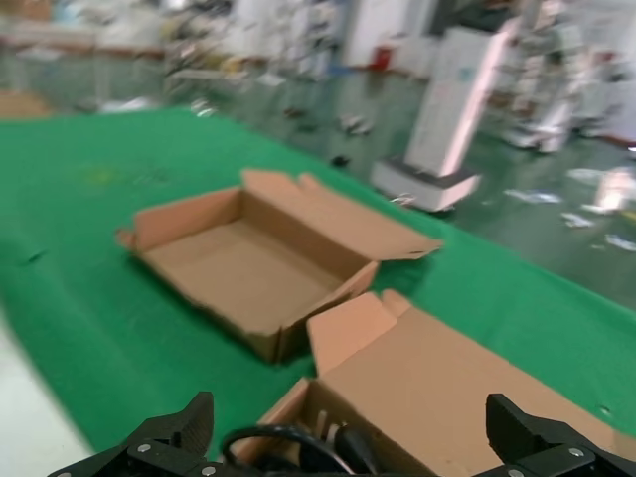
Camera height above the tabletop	307 mm
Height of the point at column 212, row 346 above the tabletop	0 mm
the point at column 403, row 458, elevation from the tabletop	46 mm
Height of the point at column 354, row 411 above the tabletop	51 mm
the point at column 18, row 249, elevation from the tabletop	18 mm
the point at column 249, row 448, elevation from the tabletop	41 mm
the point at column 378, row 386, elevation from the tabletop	43 mm
